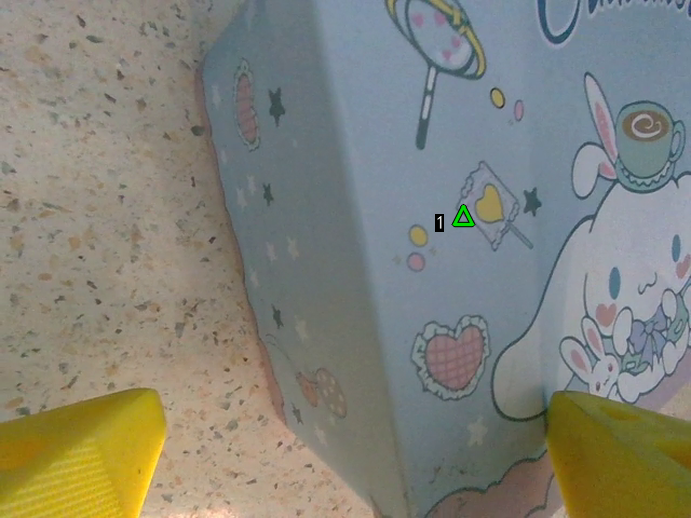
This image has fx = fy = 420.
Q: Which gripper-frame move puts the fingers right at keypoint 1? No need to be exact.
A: Right by 2 cm, up by 5 cm, forward by 0 cm.
